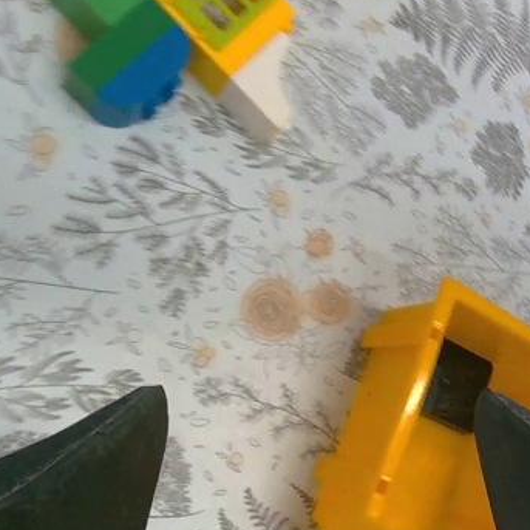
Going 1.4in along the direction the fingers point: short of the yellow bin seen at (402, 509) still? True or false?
True
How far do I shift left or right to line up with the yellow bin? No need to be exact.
From here, 2in to the right.
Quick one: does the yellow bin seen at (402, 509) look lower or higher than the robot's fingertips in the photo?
In the photo, the yellow bin seen at (402, 509) appears lower than the robot's fingertips.
